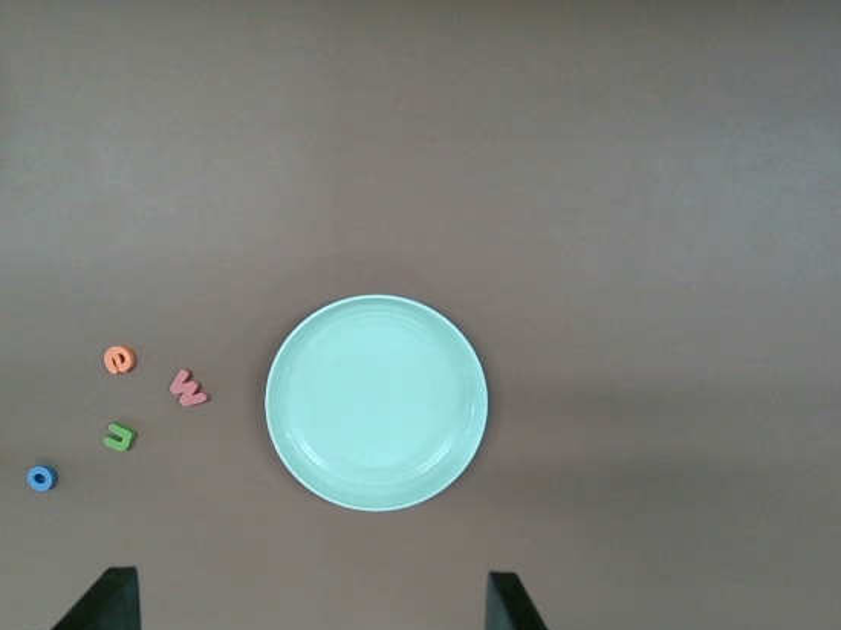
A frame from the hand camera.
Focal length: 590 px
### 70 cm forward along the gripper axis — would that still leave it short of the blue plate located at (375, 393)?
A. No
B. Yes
A

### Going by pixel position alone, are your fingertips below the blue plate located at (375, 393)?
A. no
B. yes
B

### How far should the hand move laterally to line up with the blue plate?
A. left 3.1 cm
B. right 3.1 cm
B

